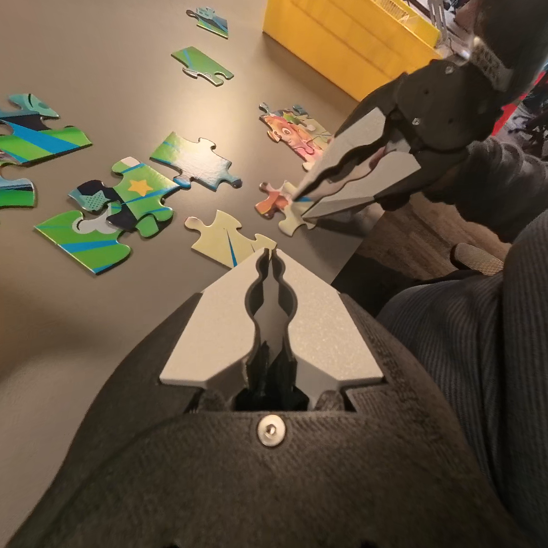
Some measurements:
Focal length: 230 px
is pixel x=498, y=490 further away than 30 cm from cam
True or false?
False.

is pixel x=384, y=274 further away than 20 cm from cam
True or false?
True.

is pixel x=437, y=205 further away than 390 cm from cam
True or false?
False.

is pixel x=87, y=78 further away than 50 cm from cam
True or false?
False.

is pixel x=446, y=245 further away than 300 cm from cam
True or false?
False.

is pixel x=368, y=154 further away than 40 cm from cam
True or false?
False.

